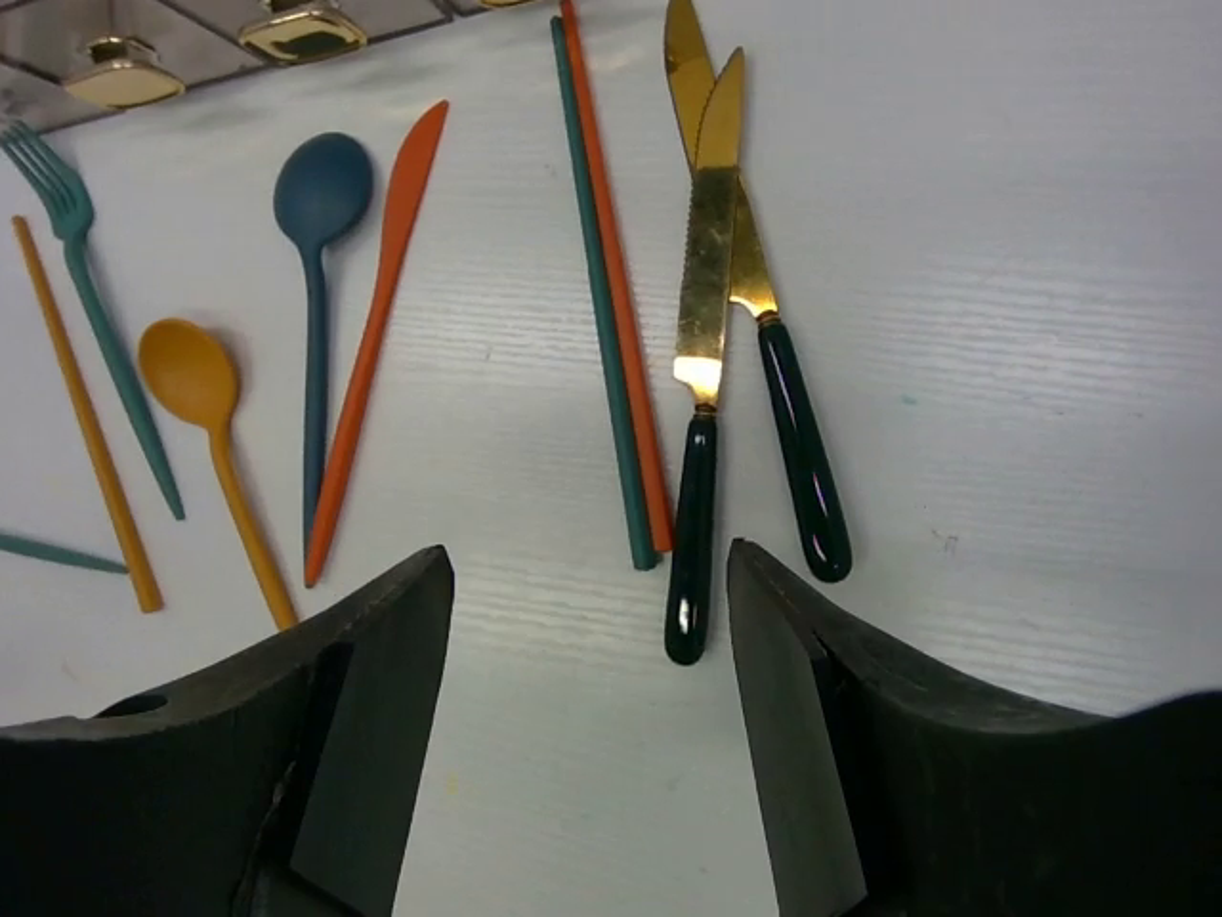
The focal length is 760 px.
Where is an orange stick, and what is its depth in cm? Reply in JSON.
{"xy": [608, 228], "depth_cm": 24.7}
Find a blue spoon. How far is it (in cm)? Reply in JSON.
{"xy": [325, 186], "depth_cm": 27.6}
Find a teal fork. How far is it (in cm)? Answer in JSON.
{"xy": [58, 182], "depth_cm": 32.2}
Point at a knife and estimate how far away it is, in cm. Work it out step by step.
Location: (715, 176)
Edges: (681, 664), (718, 78)
Apparent size = √((718 - 681)² + (664 - 78)²) = 587 px
Physical size ≈ 18.5 cm
Distance = focal length × physical size / apparent size = 760 × 18.5 / 587 = 24.0 cm
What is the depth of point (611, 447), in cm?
25.5
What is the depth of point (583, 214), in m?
0.249
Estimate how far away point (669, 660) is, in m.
0.253
